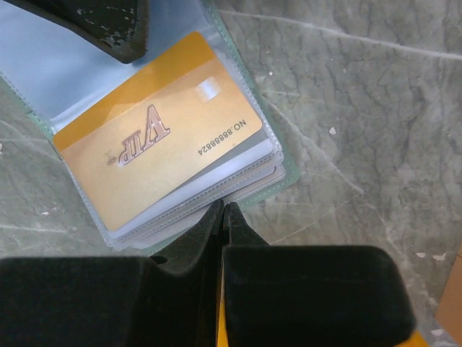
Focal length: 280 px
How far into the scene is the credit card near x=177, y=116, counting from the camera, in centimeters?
12.6 centimeters
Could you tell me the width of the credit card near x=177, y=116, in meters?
0.052 meters
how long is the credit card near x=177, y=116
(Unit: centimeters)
8.4 centimeters
